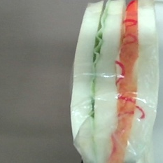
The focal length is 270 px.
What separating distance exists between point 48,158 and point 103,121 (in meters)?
0.26

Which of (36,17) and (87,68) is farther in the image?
(36,17)

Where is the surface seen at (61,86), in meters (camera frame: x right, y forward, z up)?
(-0.023, 0.344, -0.006)

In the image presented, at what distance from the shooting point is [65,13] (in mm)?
318

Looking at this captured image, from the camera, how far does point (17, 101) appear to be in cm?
35.7

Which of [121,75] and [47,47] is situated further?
[47,47]

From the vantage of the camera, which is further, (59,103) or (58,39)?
(59,103)

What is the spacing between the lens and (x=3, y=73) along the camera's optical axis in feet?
1.14

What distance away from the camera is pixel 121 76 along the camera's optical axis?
144 mm

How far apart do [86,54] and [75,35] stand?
172 mm

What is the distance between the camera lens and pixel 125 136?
0.13 meters

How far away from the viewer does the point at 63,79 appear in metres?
0.34

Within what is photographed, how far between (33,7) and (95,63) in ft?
0.64

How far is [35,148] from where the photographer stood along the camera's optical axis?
1.227 feet

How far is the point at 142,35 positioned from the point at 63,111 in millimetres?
215

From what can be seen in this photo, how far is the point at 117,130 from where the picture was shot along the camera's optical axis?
131 mm

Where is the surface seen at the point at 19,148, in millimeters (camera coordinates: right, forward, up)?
(-78, 376, -86)
